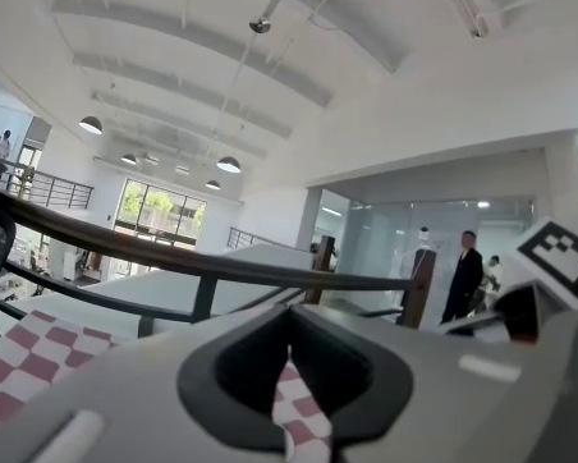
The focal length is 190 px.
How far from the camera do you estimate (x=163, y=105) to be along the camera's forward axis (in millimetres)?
3551

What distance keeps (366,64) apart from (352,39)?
62.8 cm

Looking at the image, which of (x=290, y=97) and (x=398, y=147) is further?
(x=290, y=97)

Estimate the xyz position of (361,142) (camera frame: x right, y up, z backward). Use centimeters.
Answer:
(98.3, 117.8, -234.3)

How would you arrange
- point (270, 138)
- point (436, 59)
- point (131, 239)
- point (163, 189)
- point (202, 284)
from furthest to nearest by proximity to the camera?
point (163, 189), point (270, 138), point (436, 59), point (202, 284), point (131, 239)

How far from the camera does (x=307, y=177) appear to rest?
3.395 meters

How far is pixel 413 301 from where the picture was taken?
4.697 feet

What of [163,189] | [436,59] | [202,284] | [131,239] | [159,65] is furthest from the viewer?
[163,189]

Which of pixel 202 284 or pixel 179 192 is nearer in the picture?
pixel 202 284

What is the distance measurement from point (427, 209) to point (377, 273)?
1.716m

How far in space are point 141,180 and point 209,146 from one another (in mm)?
2438

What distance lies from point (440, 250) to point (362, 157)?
2.392 meters

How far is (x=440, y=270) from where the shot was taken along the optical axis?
9.915 ft

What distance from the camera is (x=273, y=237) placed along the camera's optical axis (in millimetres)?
4529

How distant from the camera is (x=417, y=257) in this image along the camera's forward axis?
5.067 feet

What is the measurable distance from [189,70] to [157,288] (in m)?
3.765

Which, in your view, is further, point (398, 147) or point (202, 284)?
point (398, 147)

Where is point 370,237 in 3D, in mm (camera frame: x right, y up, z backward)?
(1939, -160, -4455)

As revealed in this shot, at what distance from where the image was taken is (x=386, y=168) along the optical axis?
2.088 m

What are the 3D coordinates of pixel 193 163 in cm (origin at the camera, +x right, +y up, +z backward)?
(-296.8, 209.0, -535.7)

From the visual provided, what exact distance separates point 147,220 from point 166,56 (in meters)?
4.431

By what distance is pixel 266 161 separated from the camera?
5435mm

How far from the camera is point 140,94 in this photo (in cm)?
308.2
